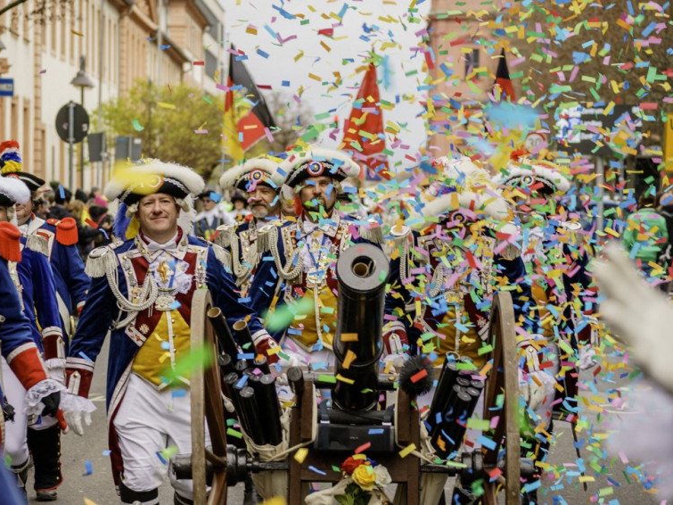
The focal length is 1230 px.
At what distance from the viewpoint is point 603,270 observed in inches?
80.9

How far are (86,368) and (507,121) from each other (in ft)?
8.51

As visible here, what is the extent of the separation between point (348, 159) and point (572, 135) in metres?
1.32

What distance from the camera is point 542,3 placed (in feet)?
24.5

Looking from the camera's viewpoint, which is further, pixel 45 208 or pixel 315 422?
pixel 45 208

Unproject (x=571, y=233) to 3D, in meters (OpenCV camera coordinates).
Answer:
(1.49, -0.12, 7.76)

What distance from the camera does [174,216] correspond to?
6.36 meters

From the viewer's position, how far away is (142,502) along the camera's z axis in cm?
576

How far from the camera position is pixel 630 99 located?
103 feet

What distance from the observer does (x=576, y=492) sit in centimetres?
804

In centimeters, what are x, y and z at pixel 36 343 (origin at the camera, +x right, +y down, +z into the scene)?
(-180, 54, 739)

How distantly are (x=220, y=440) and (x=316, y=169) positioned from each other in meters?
2.38

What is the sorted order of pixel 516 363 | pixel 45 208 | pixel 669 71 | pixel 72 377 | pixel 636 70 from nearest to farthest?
pixel 516 363
pixel 72 377
pixel 669 71
pixel 45 208
pixel 636 70

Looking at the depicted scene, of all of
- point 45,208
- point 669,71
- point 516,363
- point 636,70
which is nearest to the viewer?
point 516,363

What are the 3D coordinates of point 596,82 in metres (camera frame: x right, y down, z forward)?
(1.31, -0.85, 6.17)

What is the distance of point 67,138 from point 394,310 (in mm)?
16172

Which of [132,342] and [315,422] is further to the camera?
[132,342]

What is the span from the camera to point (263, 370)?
5.21m

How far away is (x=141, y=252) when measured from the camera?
246 inches

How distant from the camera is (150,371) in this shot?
19.8 feet

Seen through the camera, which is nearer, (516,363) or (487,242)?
(516,363)

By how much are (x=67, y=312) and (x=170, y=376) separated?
329 centimetres

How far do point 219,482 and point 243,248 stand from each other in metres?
5.29
